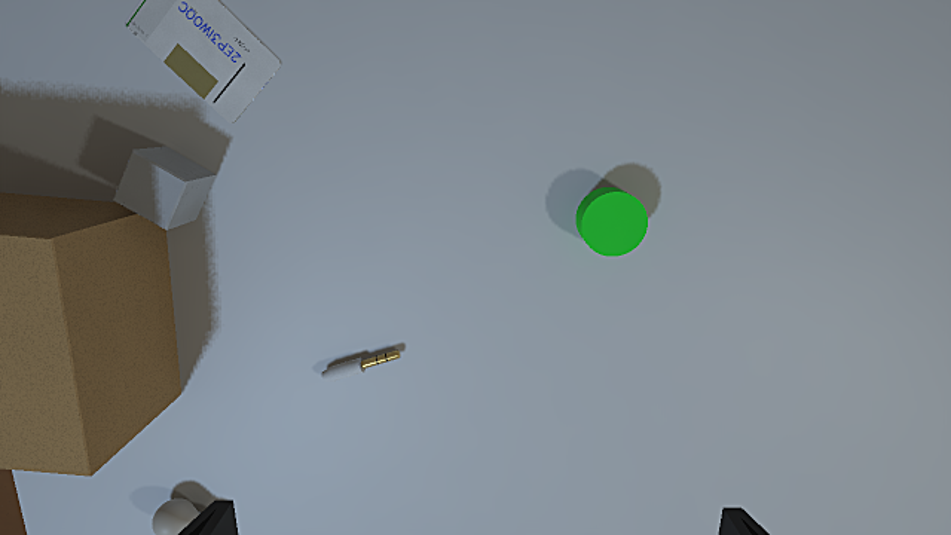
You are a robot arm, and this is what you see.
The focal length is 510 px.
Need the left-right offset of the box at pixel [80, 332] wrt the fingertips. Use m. Left by 0.226 m.
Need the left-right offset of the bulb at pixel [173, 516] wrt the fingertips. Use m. Left by 0.242 m.
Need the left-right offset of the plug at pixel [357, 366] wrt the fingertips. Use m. Left by 0.090 m.
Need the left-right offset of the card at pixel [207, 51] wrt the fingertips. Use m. Left by 0.174 m.
